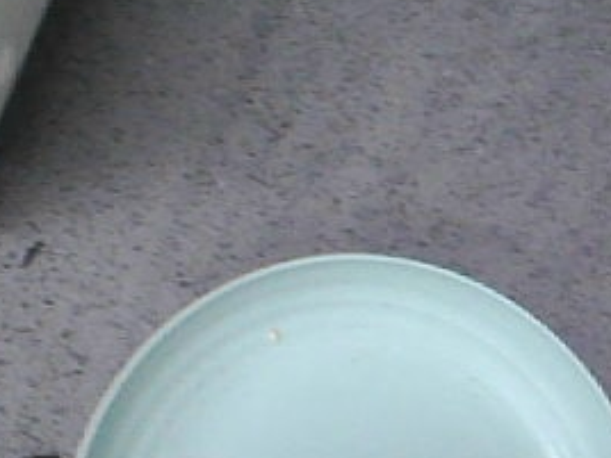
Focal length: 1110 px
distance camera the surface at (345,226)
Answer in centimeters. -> Maybe 45.2 centimeters.
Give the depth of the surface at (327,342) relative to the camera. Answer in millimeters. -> That's 422 millimeters.
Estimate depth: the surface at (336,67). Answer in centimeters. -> Close to 49.0 centimeters.
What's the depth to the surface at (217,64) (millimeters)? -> 480 millimeters from the camera.
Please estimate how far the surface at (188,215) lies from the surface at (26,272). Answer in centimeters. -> The distance is about 6.4 centimeters.
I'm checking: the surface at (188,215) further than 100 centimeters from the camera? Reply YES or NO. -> NO
